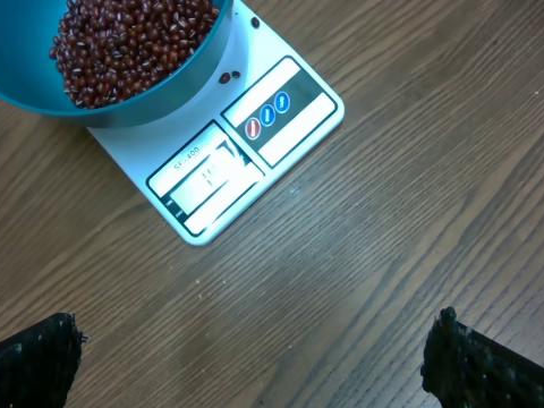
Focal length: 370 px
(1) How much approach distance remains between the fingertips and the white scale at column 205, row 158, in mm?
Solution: Approximately 182 millimeters.
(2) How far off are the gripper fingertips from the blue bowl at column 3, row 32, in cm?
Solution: Roughly 25.7 centimeters.
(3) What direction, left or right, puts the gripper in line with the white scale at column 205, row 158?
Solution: It's left for the white scale at column 205, row 158.
